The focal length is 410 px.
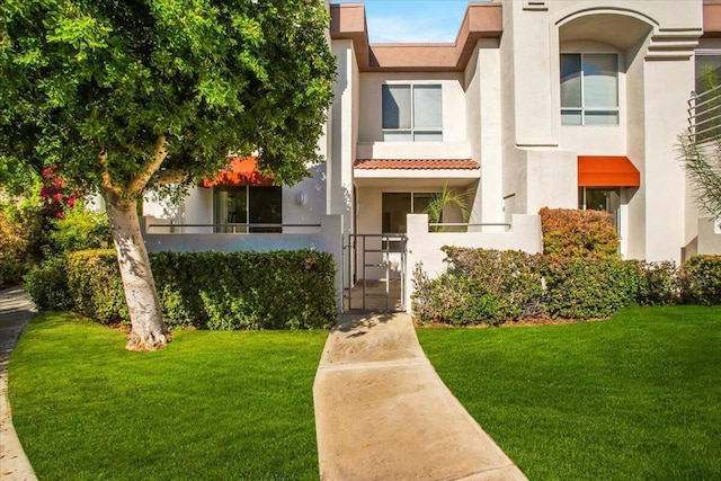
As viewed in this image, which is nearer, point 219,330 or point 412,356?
point 412,356

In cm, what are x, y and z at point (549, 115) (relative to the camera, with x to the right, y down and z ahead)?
(630, -418, 1373)

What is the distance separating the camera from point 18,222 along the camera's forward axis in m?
16.5

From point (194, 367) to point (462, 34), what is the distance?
14.6 m

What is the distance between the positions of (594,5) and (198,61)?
45.8 feet

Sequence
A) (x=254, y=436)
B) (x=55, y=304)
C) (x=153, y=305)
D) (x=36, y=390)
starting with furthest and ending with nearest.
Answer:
(x=55, y=304) > (x=153, y=305) > (x=36, y=390) > (x=254, y=436)

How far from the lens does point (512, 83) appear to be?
13969 millimetres

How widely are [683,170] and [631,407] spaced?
12393 millimetres

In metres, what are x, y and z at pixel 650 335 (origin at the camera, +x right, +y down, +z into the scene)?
(5.61, 1.83, 7.95)

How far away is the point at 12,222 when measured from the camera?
53.7 feet

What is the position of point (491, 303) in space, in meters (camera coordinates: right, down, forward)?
(3.05, 1.46, 9.54)

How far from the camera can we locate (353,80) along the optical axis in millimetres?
15023

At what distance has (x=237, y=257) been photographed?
9742 mm

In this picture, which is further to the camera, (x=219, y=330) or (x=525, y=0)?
(x=525, y=0)

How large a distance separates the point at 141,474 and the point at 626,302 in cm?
1042

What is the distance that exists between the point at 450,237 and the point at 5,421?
8.94 meters

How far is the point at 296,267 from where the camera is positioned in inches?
382

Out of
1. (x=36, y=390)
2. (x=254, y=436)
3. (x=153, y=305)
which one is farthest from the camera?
(x=153, y=305)

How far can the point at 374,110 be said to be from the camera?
17203mm

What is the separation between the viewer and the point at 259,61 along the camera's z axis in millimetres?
6629

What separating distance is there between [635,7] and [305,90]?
1300cm

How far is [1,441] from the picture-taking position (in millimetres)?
5051

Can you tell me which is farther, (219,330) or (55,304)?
(55,304)
